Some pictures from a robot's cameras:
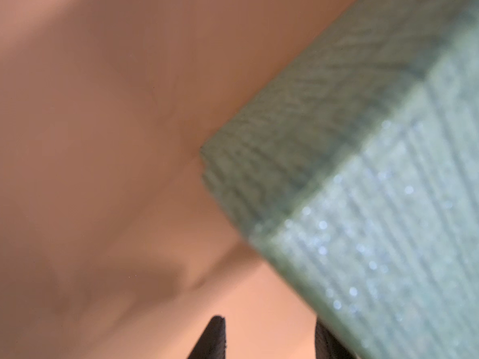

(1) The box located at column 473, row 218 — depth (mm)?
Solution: 53 mm
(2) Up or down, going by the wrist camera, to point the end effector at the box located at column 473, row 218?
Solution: up
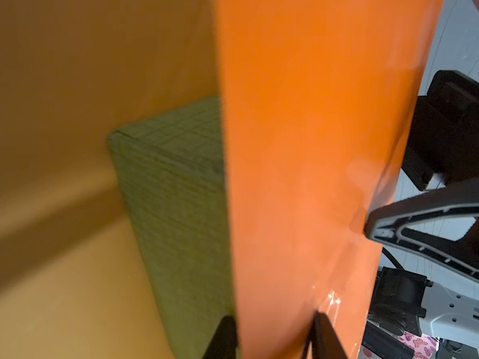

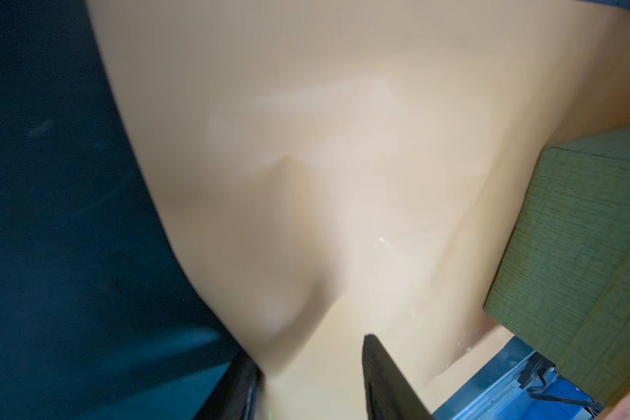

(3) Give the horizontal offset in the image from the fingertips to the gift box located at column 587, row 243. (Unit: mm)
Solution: right by 146 mm
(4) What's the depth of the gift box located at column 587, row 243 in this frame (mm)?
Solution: 129 mm
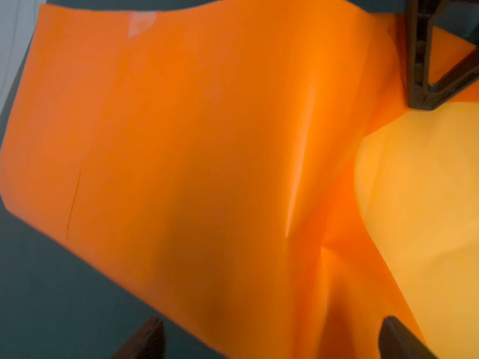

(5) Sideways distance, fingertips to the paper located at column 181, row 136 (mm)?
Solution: left by 42 mm
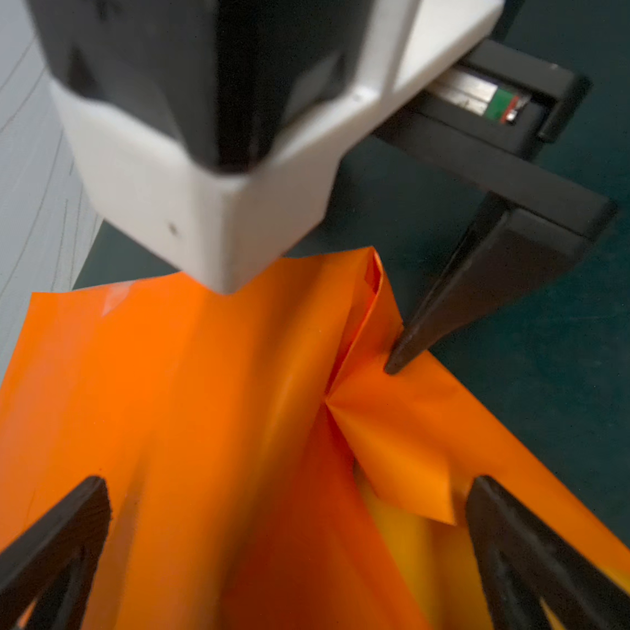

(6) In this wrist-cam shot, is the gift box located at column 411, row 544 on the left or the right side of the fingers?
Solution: right
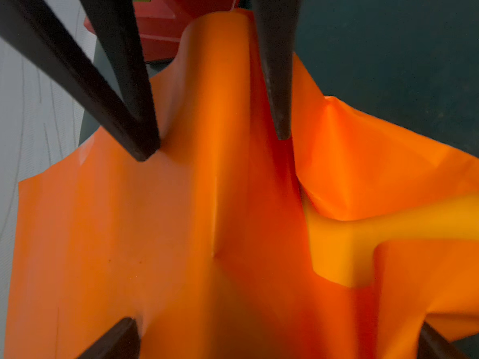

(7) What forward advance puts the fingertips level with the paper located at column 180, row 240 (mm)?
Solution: 6 mm
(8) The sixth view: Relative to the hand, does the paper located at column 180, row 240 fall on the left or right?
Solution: left
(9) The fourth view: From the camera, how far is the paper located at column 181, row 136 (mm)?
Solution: 127 mm
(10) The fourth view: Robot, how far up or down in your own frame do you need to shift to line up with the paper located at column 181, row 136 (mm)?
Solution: up by 49 mm
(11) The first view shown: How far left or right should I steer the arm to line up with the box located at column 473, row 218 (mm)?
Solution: right by 39 mm
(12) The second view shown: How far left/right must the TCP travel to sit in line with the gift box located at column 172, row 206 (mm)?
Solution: left by 31 mm
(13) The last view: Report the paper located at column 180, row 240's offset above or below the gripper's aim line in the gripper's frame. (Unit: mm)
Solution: up by 35 mm
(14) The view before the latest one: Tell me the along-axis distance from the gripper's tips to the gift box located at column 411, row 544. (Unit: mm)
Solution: 12 mm
